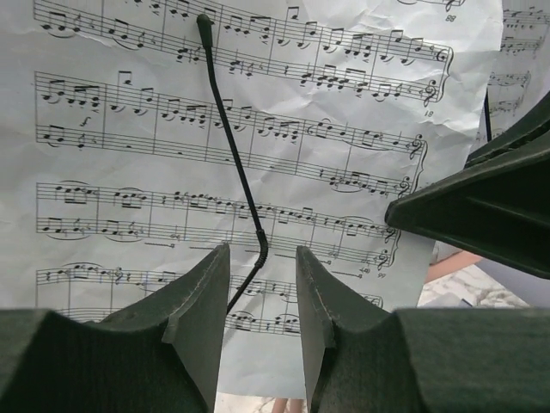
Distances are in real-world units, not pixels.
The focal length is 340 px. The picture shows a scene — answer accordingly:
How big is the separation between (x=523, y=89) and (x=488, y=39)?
0.18m

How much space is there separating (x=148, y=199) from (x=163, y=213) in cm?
1.0

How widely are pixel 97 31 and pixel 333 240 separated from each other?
0.475 feet

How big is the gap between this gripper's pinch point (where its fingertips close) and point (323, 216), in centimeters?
4.8

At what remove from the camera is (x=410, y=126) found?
0.17 m

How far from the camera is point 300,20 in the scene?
0.16 meters

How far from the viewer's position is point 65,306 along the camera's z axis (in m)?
0.16

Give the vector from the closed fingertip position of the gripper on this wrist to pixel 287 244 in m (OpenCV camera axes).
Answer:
(0.012, 0.000, 0.037)

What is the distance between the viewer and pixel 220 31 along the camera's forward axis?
150 mm

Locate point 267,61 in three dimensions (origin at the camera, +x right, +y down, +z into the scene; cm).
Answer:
(-0.5, -7.0, 15.8)

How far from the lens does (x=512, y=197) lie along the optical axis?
0.15 m

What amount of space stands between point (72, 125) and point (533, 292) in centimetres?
101.8

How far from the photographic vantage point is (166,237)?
0.554ft

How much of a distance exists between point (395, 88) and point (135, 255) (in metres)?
0.15

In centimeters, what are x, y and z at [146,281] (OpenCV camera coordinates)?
(-6.6, 3.6, 17.0)

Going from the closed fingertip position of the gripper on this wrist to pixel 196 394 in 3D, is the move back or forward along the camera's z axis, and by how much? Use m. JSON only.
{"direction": "back", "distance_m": 0.066}

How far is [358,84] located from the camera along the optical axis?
16.6 cm

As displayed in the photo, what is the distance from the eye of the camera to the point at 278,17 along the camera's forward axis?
6.09 inches

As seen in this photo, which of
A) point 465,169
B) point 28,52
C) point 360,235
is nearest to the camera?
point 28,52

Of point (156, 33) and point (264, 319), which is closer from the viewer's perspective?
point (156, 33)

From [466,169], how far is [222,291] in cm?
12.7

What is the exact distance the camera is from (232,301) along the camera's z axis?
190mm

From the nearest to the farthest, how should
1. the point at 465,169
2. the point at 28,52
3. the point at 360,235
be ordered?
the point at 28,52 → the point at 465,169 → the point at 360,235

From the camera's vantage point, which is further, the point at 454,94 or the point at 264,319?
the point at 264,319

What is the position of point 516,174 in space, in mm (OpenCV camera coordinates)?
(108, -16, 151)

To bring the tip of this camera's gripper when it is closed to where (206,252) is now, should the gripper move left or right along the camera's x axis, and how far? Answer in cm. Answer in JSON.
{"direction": "left", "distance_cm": 3.1}
